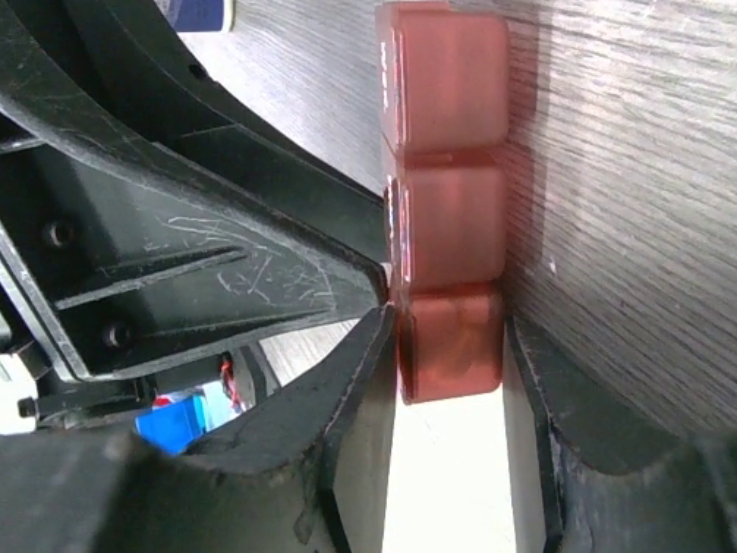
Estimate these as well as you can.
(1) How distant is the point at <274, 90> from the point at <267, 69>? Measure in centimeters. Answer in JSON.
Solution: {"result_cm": 1.4}
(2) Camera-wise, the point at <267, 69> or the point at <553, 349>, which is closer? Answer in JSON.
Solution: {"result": "point at <553, 349>"}
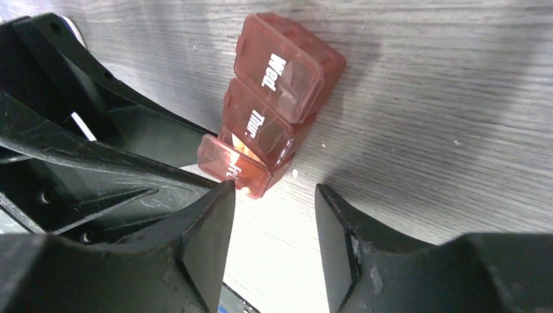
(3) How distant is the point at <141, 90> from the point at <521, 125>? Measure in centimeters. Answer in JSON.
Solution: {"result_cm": 24.9}
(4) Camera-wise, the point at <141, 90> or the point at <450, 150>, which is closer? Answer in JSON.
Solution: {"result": "point at <450, 150>"}
